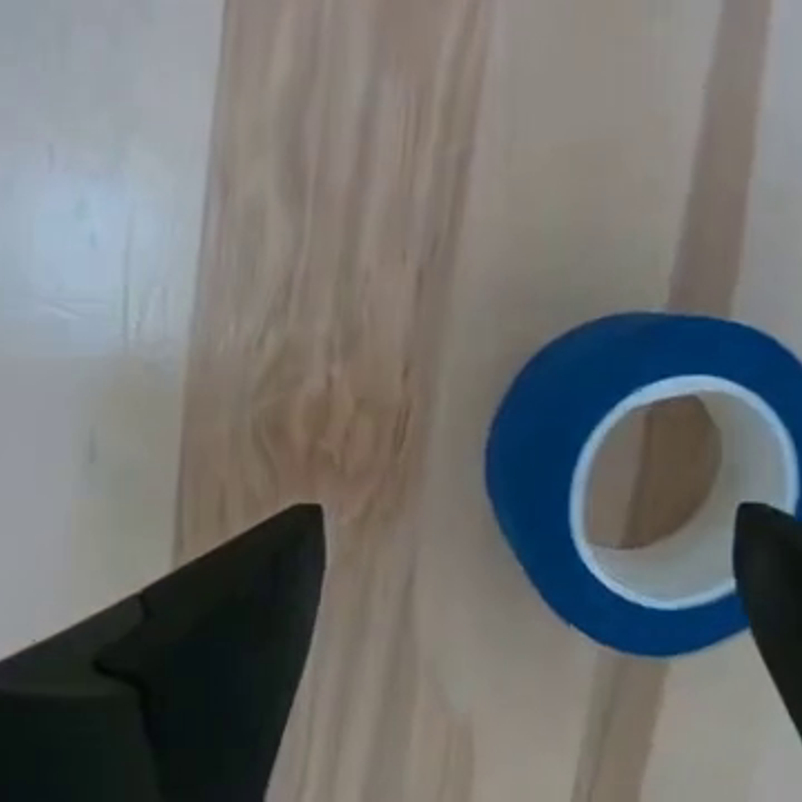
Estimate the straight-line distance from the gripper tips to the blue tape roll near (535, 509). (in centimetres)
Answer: It's 1.7 cm.
